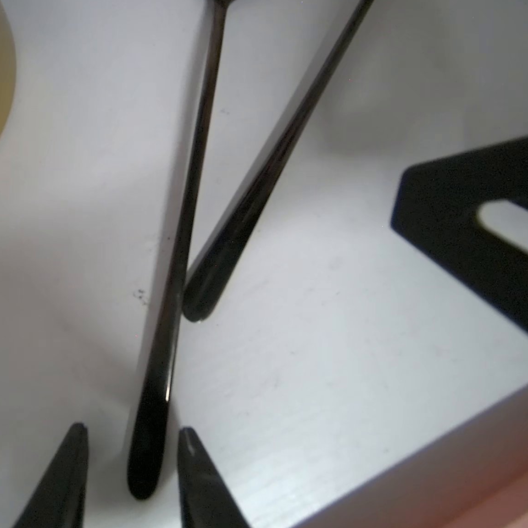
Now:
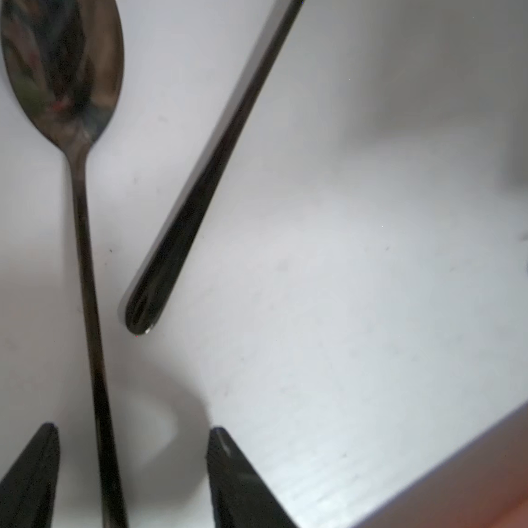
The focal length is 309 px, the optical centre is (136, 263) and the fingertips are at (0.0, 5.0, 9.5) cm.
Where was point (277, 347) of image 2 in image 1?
[327, 341]
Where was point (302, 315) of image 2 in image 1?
[352, 313]
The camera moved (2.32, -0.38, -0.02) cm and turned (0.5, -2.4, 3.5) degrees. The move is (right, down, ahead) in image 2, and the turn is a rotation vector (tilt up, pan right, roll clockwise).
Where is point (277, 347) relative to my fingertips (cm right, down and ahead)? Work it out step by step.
In image 1: (327, 341)
Lens distortion: small
With the camera's turn undone = (327, 341) rotated by (-0.5, 2.4, -3.5) degrees = (350, 334)
Disparity in x = 350 - 277 = 73 px
Pixels from centre = 350 - 136 = 214 px
Depth = (focal length * move right - pixels from centre * move ahead) / disparity = (309 * 2.32 - 214 * (-0.02)) / 73 = (716.88 - (-4.28)) / 73 = 721.16 / 73 = 9.9 cm
Right of the camera: about 4.5 cm
Down from the camera: about 2.5 cm
Offset = (right, down, depth) - fingertips = (4.5, 2.5, 9.9) - (0.0, 5.0, 9.5) = (4.5, -2.5, 0.4) cm
Would closing now pinch that exact spot? no
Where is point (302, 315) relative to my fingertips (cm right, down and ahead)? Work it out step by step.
In image 1: (352, 313)
Lens distortion: small
With the camera's turn undone = (352, 313) rotated by (-0.5, 2.4, -3.5) degrees = (375, 303)
Disparity in x = 375 - 302 = 73 px
Pixels from centre = 375 - 136 = 239 px
Depth = (focal length * move right - pixels from centre * move ahead) / disparity = (309 * 2.32 - 239 * (-0.02)) / 73 = (716.88 - (-4.78)) / 73 = 721.66 / 73 = 9.9 cm
Right of the camera = (x - centre x) * depth / focal length = (302 - 136) * 9.9 / 309 = 5.3 cm
Down from the camera = (y - centre y) * depth / focal length = (315 - 263) * 9.9 / 309 = 1.7 cm
Offset = (right, down, depth) - fingertips = (5.3, 1.7, 9.9) - (0.0, 5.0, 9.5) = (5.3, -3.3, 0.4) cm
Would closing now pinch that exact spot? no
